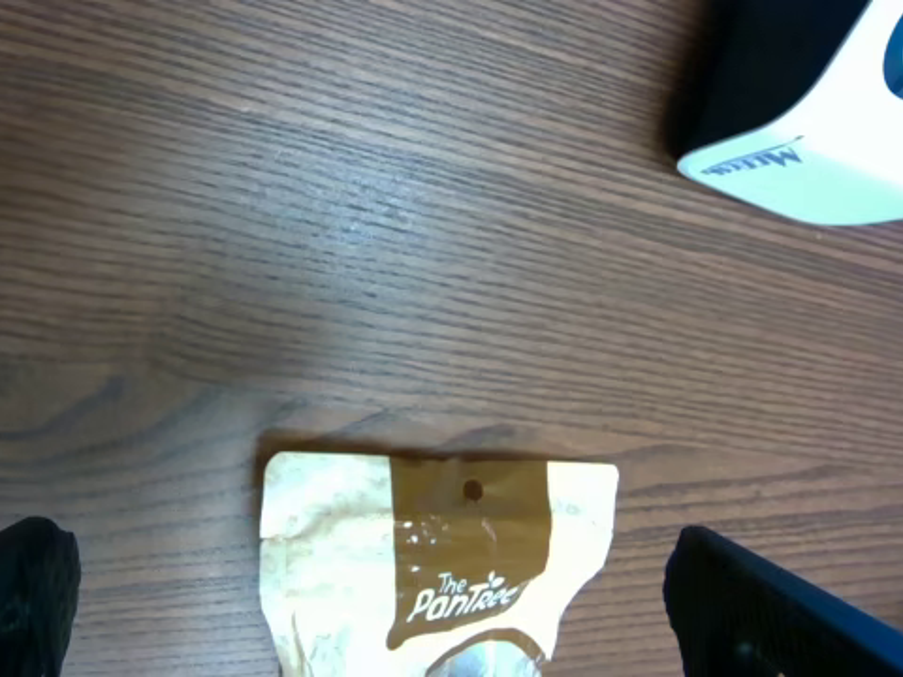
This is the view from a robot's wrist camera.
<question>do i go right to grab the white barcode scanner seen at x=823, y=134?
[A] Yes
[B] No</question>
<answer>[A] Yes</answer>
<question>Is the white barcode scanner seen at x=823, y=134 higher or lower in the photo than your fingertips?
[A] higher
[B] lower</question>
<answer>[A] higher</answer>
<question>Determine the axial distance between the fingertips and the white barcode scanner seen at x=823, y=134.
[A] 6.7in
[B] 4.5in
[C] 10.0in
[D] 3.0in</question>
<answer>[B] 4.5in</answer>
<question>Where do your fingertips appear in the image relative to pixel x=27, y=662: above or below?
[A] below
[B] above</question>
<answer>[B] above</answer>
